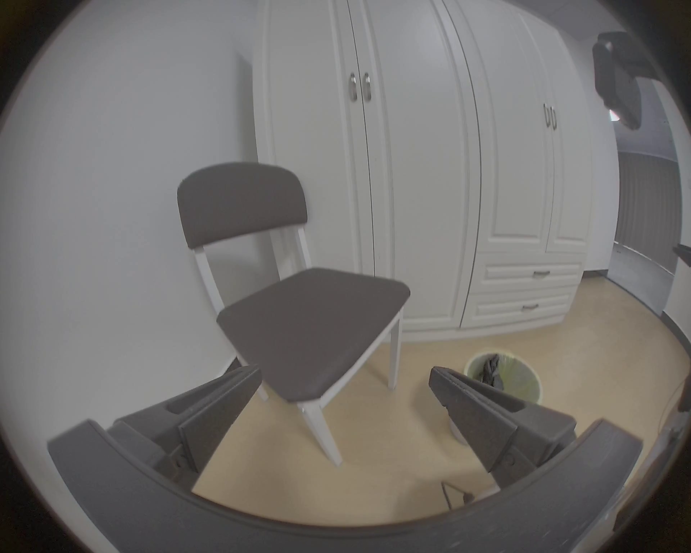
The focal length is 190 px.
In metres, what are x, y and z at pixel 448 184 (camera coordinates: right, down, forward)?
(0.352, -0.317, 0.547)

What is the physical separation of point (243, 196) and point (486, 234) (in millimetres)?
825

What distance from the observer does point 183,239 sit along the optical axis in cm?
49.2

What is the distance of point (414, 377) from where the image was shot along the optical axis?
663mm

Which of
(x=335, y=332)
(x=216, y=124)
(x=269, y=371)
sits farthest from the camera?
(x=216, y=124)

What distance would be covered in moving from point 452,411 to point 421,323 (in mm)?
795

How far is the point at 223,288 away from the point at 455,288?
3.141ft

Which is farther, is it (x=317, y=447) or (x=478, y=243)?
(x=478, y=243)

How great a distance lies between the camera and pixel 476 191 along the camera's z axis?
21.21 inches

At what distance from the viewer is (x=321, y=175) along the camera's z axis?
58.7cm

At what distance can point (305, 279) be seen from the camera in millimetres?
562

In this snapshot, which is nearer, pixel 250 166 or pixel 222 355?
pixel 250 166

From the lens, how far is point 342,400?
604 mm

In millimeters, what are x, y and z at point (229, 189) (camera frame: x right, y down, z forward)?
(-297, -224, 405)

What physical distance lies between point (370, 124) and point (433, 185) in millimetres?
293

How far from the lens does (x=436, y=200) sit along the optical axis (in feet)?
1.89

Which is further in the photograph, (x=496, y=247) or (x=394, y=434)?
(x=496, y=247)

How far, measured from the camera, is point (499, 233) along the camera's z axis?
0.58 m

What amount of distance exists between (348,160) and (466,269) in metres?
0.60

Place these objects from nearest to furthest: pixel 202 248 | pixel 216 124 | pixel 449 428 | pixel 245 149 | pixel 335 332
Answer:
1. pixel 335 332
2. pixel 202 248
3. pixel 449 428
4. pixel 216 124
5. pixel 245 149

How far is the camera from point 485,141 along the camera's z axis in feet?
1.51

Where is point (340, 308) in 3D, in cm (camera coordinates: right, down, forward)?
(-1.0, 6.6, 39.4)

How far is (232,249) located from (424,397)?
3.184 ft
